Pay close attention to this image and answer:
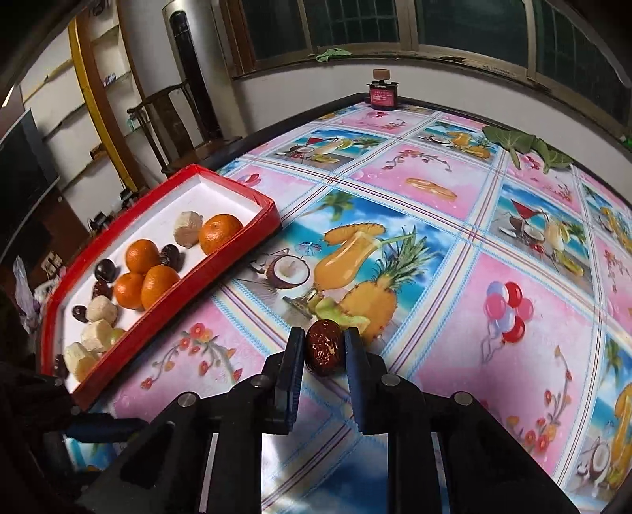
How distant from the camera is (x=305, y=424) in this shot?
10.7cm

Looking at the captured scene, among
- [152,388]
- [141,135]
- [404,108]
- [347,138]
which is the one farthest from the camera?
[141,135]

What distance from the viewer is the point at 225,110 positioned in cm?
142.8

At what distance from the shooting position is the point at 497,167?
9.00 inches

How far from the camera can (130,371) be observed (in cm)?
13.2

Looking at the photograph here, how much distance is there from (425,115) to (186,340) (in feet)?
1.650

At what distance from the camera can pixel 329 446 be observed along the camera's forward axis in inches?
3.83

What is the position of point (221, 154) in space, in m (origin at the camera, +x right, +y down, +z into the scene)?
(-0.172, -0.200, 0.352)

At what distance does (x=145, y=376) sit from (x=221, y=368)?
0.070 meters

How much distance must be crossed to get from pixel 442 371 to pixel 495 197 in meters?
0.188

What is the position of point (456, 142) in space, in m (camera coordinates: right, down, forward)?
(0.194, -0.187, 0.277)

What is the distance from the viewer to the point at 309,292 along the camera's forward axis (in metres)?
0.157

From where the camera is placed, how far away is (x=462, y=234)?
0.549ft

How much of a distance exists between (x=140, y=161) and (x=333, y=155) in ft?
6.297

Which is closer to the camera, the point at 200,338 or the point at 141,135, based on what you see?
the point at 200,338

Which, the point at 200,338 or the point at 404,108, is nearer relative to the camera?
the point at 200,338

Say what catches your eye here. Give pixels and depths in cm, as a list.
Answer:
- red date [324, 350]: 11.2 cm

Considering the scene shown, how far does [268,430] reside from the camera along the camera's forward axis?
66mm
